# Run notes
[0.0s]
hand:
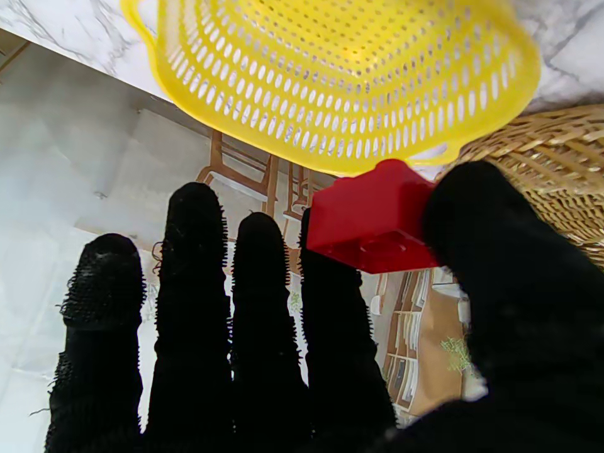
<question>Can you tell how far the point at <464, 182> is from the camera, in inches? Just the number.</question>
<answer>3.0</answer>
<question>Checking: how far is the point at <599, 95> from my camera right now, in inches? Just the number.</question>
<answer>9.0</answer>
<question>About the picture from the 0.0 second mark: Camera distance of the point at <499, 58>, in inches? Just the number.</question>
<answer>6.3</answer>
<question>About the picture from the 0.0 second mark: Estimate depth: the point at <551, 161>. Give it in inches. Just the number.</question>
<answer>8.7</answer>
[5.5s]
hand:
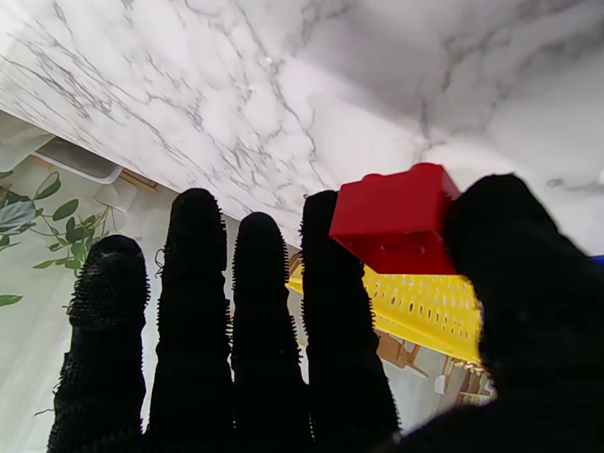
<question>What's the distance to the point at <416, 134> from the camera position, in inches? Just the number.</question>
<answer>6.3</answer>
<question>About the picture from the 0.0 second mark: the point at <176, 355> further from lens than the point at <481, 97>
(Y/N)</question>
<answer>N</answer>
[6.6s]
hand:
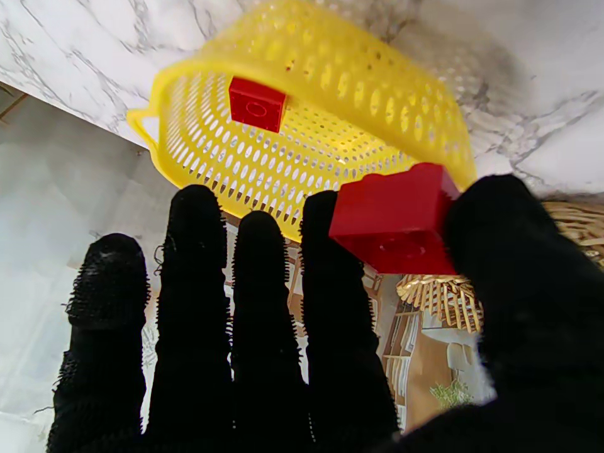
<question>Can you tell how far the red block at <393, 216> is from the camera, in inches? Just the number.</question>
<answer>3.4</answer>
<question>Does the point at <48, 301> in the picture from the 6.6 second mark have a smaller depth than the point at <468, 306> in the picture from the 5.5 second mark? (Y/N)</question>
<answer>N</answer>
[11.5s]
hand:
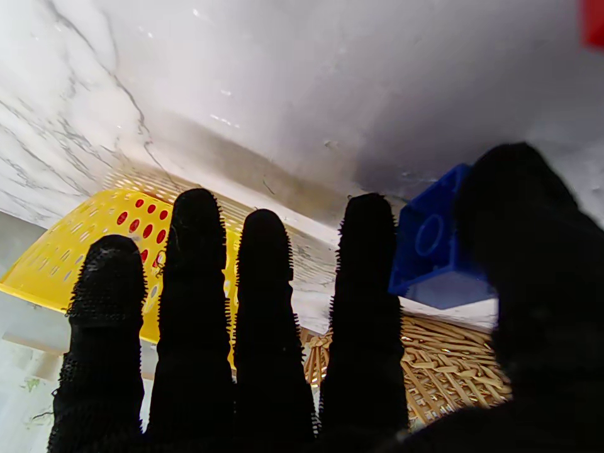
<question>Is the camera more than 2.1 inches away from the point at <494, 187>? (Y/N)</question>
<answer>Y</answer>
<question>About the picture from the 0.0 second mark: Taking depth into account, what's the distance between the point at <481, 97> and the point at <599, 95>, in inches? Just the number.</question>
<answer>4.4</answer>
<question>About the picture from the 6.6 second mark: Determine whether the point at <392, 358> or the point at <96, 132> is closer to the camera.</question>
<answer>point at <96, 132></answer>
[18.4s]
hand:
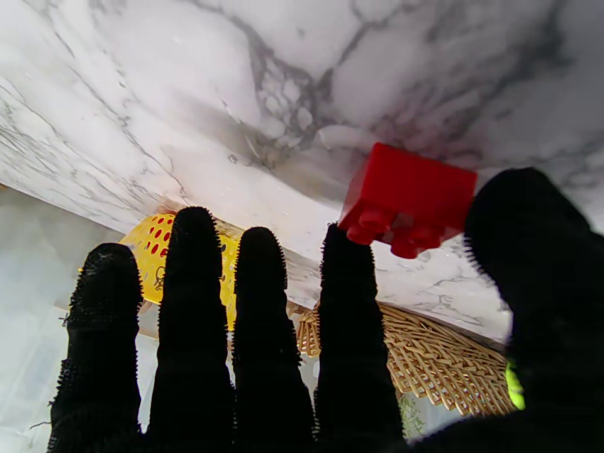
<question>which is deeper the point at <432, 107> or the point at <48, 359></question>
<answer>point at <48, 359></answer>
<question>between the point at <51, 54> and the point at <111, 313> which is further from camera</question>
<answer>point at <51, 54></answer>
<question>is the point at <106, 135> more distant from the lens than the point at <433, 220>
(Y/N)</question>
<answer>Y</answer>
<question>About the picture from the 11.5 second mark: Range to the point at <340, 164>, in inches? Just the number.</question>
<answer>4.5</answer>
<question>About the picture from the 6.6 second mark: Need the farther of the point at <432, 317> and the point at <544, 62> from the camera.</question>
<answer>point at <432, 317></answer>
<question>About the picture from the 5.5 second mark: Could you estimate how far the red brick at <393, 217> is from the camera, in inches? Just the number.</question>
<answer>3.4</answer>
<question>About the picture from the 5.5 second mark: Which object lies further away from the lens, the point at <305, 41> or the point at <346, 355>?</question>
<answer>point at <305, 41></answer>
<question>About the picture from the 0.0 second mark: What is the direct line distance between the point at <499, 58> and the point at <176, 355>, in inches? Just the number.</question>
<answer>6.9</answer>
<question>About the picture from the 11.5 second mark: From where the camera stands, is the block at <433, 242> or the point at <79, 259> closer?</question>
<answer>block at <433, 242></answer>
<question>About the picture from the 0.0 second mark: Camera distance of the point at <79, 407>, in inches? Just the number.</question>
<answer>3.0</answer>
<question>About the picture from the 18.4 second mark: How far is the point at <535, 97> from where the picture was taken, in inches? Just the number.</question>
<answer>3.1</answer>
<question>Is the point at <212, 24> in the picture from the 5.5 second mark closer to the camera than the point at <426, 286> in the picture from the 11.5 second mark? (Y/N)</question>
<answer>N</answer>
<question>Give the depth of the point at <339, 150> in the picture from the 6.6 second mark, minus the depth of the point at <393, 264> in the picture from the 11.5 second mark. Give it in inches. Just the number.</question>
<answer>6.2</answer>
